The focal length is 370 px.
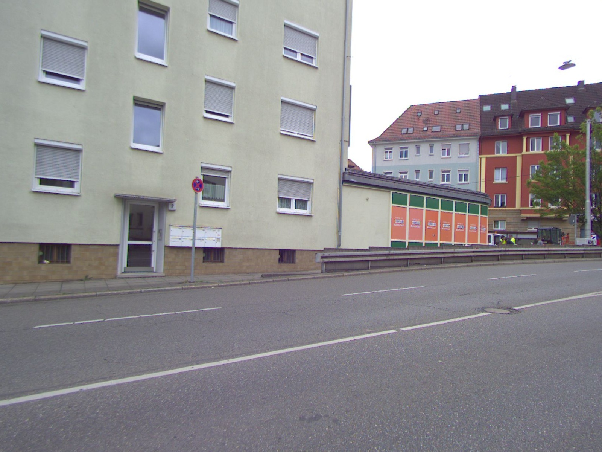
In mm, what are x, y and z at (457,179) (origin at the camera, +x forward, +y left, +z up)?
(48986, -20812, 5945)

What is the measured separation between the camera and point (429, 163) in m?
50.3

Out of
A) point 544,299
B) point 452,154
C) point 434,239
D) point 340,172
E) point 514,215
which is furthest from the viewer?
point 452,154

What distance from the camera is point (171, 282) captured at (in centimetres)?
1016

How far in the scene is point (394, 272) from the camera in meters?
13.0

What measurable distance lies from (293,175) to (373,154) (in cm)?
4097

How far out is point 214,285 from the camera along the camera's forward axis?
33.5 ft

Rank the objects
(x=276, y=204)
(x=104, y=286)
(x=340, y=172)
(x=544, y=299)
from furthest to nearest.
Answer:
1. (x=340, y=172)
2. (x=276, y=204)
3. (x=104, y=286)
4. (x=544, y=299)

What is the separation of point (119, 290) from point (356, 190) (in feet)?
33.8

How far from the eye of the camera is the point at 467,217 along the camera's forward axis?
20487mm

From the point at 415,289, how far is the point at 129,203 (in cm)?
1012

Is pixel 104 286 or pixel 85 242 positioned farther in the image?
pixel 85 242

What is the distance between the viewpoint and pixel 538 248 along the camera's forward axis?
20276 mm

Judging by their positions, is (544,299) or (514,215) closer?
(544,299)

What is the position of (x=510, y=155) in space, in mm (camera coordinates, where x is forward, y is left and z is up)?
(46692, -26655, 8583)

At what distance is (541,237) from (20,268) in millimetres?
27209

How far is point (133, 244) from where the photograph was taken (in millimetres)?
13598

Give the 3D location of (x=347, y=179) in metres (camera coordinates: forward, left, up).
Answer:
(15.95, -2.00, 1.92)

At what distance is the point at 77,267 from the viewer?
10.8 m

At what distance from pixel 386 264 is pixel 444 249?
3569 mm

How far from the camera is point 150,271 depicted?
38.3ft

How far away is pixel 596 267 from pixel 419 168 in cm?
3688

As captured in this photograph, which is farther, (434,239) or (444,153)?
(444,153)
